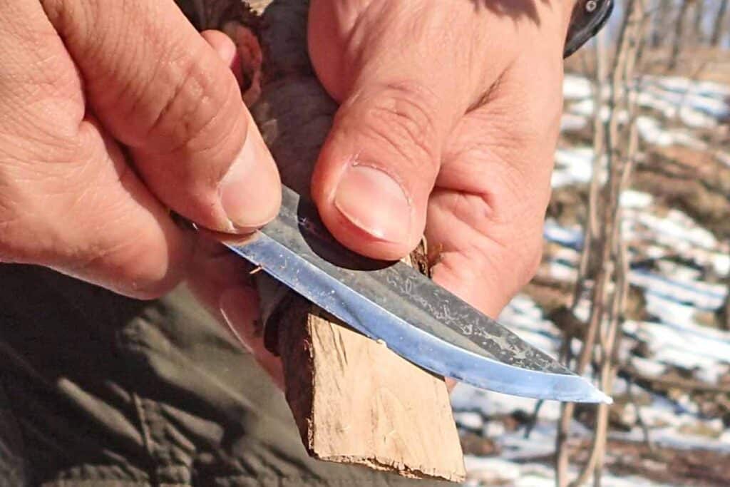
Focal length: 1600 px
What is the true 3D distance from the knife at (403, 309) to the spot at (105, 175)? No need to be exact.
0.06 m.

Tell me how far into the scene the knife sits, measured from the camera. No need to be exact.
0.30 m.

Guess how far the spot at (223, 117) is from the lens. No need to be exact.
0.30 m.

How far is the spot at (105, 175) from where the picture was taken? No need to be exact.
0.31 m.

